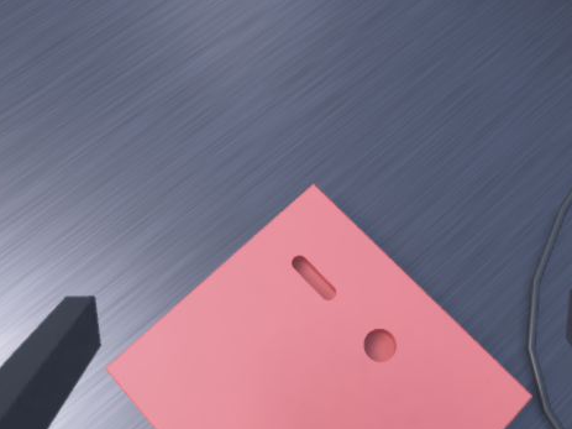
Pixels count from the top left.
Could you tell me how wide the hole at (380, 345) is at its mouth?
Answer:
0.4 inches
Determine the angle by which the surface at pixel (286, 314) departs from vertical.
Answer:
90 deg
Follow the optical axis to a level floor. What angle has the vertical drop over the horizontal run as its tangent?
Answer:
70 deg
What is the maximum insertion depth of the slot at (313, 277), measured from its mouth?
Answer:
0.2 inches
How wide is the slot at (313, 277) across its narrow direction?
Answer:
0.2 inches
